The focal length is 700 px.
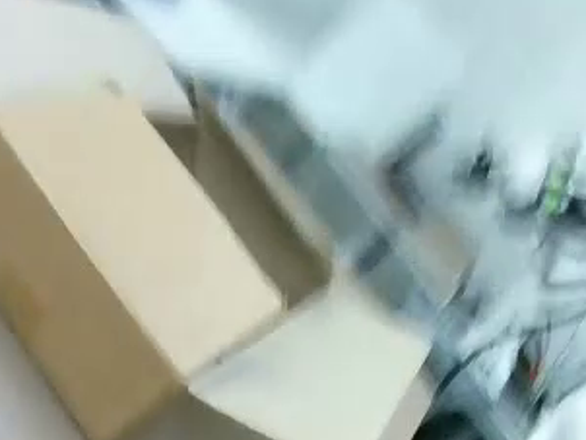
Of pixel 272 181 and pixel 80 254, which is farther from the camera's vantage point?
pixel 272 181

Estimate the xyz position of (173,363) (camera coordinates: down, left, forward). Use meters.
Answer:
(0.093, 0.078, 0.449)

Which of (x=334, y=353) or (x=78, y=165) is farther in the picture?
(x=334, y=353)

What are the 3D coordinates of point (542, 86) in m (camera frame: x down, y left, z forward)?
(-0.510, -0.914, 2.469)

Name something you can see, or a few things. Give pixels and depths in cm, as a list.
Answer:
- box [123, 260]: 47.3 cm

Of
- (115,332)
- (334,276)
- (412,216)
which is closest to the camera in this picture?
(115,332)

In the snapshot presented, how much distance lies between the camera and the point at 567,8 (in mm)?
2408

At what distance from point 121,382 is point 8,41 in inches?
12.00

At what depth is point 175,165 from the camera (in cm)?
55.5

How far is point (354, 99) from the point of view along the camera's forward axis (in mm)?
2425

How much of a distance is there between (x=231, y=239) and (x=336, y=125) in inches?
76.78

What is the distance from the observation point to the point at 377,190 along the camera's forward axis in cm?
222.0

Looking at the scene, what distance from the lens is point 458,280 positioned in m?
2.166

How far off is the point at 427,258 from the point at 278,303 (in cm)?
160.8

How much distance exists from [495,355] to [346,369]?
1529 millimetres

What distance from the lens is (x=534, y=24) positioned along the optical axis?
245.3 centimetres

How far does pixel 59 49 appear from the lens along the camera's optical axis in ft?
2.017

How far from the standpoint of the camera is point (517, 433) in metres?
2.002
